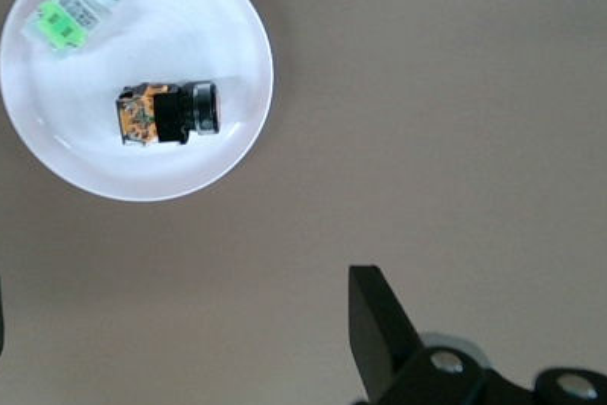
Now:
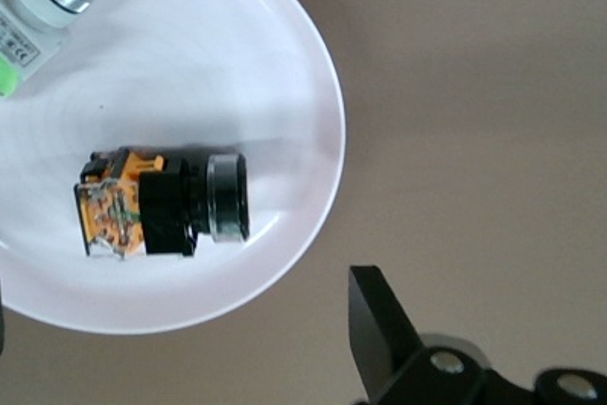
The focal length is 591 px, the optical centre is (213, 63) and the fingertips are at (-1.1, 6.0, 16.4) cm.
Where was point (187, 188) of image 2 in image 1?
[181, 102]
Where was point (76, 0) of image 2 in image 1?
out of view
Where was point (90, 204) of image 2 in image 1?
[125, 112]
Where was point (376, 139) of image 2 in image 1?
[296, 77]
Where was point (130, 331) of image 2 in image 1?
[145, 199]
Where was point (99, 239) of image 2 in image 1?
[130, 134]
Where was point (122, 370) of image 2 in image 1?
[141, 232]
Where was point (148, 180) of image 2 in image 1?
[159, 97]
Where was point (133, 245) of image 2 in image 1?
[150, 137]
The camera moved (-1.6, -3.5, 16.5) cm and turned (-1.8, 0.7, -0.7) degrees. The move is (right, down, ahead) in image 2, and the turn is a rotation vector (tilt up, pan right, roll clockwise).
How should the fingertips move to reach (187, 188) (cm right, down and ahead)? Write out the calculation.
In image 1: (181, 102)
Lens distortion: small
With the camera's turn undone = (181, 102) rotated by (1.8, -0.7, 0.7) degrees = (173, 83)
Parallax in y = 83 - 188 = -105 px
Pixels from centre = 83 - 63 = 20 px
Depth = (focal length * move down - pixels from centre * move ahead) / parallax = (591 * (-3.5) - 20 * 16.5) / (-105) = (-2068.5 - 330) / (-105) = -2398.5 / (-105) = 22.8 cm
Right of the camera = (x - centre x) * depth / focal length = (187 - 213) * 22.8 / 591 = -1.0 cm
Down from the camera = (y - centre y) * depth / focal length = (188 - 63) * 22.8 / 591 = 4.8 cm
Offset = (right, down, depth) - fingertips = (-1.0, 4.8, 22.8) - (-1.1, 6.0, 16.4) = (0.1, -1.2, 6.4) cm
Between the fingers? no
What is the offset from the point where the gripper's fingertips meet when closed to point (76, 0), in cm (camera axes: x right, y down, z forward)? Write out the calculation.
In image 1: out of view, so can't triangulate
Estimated depth ≈ 20.8 cm
Right of the camera = (x - centre x) * depth / focal length = (76 - 213) * 20.8 / 591 = -4.8 cm
Down from the camera = (y - centre y) * depth / focal length = (0 - 63) * 20.8 / 591 = -2.2 cm
Offset = (right, down, depth) - fingertips = (-4.8, -2.2, 20.8) - (-1.1, 6.0, 16.4) = (-3.7, -8.2, 4.4) cm
Between the fingers? no
